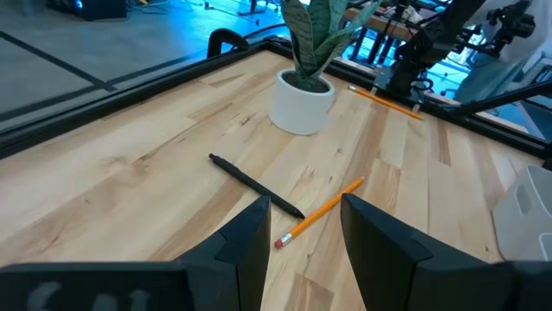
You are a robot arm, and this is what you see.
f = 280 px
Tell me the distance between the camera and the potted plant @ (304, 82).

It's roughly 44.3cm from the lens.

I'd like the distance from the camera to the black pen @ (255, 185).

Roughly 34.0cm from the viewpoint.

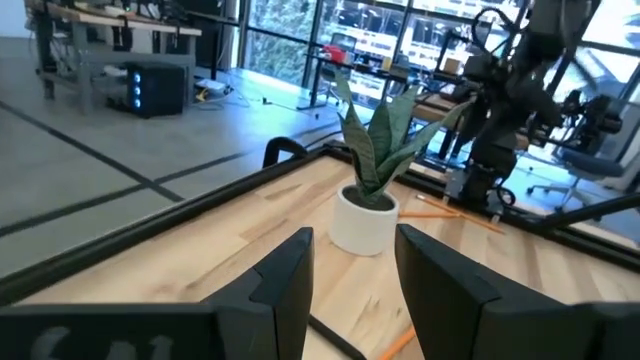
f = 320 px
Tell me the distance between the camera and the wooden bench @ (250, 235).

It's roughly 47.0cm from the lens.

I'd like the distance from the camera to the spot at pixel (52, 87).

Roughly 326.0cm from the viewpoint.

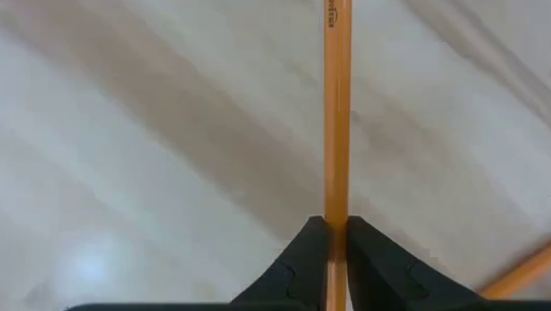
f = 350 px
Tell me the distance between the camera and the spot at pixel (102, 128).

It's roughly 17.0cm from the lens.

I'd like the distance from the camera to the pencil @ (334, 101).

Roughly 9.7cm from the viewpoint.

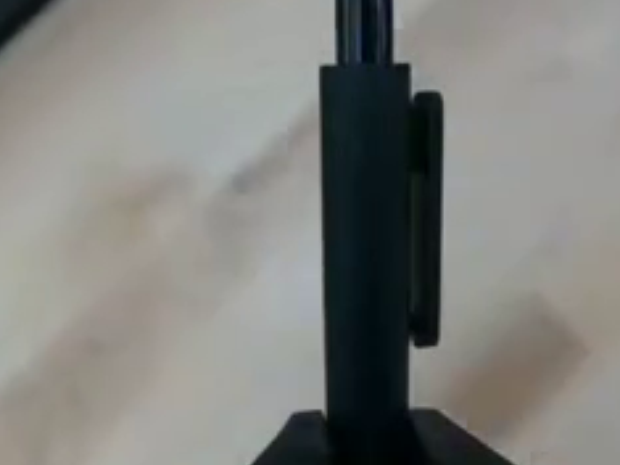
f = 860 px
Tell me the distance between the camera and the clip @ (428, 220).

It's roughly 9.9cm from the lens.

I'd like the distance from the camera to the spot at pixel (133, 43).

Roughly 31.5cm from the viewpoint.

